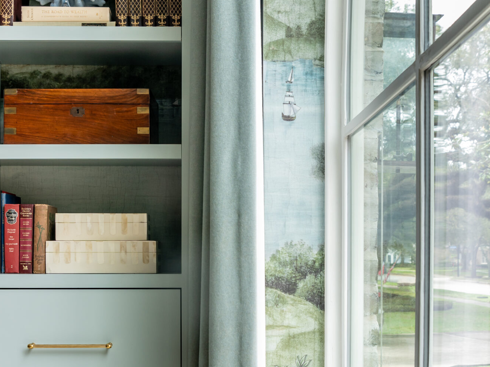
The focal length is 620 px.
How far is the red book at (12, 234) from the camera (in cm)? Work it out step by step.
Edges: (11, 204), (11, 273)
True size ≈ 19.0 cm
Size in the image = 273 − 204 = 69 px
Depth = focal length × true size ÷ size in the image = 620 × 19.0 ÷ 69 = 170.7 cm
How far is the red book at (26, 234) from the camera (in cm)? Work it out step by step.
Edges: (27, 204), (26, 273)
True size ≈ 19.0 cm
Size in the image = √((27 − 26)² + (273 − 204)²) = 69 px
Depth = focal length × true size ÷ size in the image = 620 × 19.0 ÷ 69 = 170.7 cm
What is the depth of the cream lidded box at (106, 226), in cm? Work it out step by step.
Edges: (55, 226), (147, 226)
True size ≈ 25.0 cm
Size in the image = 147 − 55 = 92 px
Depth = focal length × true size ÷ size in the image = 620 × 25.0 ÷ 92 = 168.5 cm
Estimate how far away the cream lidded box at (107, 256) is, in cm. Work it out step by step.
Edges: (45, 257), (156, 256)
True size ≈ 30.2 cm
Size in the image = √((156 − 45)² + (257 − 256)²) = 111 px
Depth = focal length × true size ÷ size in the image = 620 × 30.2 ÷ 111 = 168.7 cm
